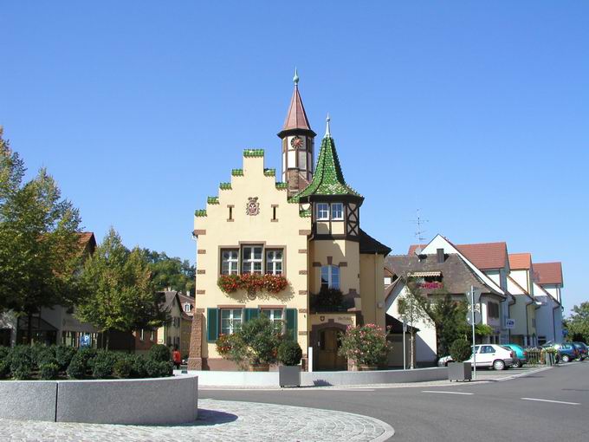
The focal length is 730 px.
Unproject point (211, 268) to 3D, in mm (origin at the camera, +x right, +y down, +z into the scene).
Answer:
(-4118, 2350, 36125)

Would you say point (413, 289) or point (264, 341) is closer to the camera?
point (264, 341)

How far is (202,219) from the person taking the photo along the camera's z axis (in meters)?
36.5

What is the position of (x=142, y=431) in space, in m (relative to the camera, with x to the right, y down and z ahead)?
(-2.57, 3.55, 12.26)

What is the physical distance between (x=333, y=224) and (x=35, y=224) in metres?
15.1

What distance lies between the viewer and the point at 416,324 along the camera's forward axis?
4622 centimetres

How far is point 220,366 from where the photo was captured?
115ft

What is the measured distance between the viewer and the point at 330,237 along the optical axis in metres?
38.8

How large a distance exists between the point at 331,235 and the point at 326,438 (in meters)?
26.4

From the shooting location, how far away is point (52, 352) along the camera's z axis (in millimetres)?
14039

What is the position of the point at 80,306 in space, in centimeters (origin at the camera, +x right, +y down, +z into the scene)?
(-1377, 548, 4662)

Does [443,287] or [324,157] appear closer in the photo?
[324,157]

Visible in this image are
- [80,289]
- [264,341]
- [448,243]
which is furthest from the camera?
[448,243]

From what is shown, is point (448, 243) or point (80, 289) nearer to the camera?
point (80, 289)

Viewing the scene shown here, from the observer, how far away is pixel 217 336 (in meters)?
35.5

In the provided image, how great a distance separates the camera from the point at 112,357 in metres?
14.0

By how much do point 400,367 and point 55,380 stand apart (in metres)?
31.0

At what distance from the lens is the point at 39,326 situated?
4525 cm

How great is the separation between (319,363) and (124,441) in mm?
27857

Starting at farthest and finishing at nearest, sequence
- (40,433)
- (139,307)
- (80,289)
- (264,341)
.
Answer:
(139,307), (80,289), (264,341), (40,433)

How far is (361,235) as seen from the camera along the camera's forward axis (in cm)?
4238

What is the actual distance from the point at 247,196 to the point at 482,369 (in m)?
18.6

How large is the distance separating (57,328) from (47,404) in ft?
119
